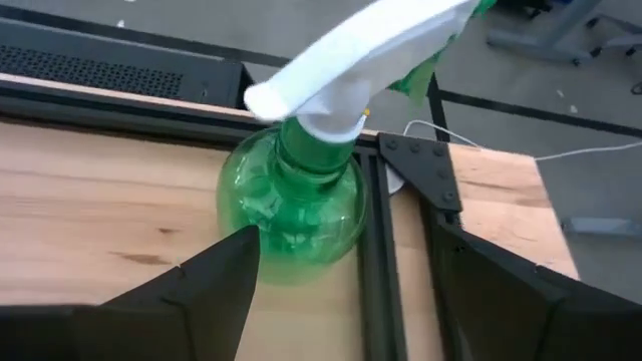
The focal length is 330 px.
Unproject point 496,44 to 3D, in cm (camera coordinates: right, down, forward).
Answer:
(111.4, -86.2, 201.7)

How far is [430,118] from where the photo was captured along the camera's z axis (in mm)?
1552

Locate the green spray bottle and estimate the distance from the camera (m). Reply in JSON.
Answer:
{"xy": [301, 206], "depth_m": 0.159}

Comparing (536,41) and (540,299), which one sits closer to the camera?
(540,299)

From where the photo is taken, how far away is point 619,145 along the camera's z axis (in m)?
1.806

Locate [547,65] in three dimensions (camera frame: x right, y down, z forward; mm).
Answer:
(1452, -740, 2040)

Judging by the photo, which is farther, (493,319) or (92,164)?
(92,164)

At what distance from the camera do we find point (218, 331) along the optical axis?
0.073 m

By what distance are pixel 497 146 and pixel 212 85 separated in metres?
1.515

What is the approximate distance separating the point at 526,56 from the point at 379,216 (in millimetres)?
2358

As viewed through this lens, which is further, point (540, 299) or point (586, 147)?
point (586, 147)

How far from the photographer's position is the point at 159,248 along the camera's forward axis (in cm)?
19.7

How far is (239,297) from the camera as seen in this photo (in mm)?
85

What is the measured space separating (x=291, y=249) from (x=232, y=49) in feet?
4.751

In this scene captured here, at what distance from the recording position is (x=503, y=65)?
6.327 feet

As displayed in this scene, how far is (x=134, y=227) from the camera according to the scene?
20.0 centimetres

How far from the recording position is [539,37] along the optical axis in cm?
203.2

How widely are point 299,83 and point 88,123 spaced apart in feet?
0.631
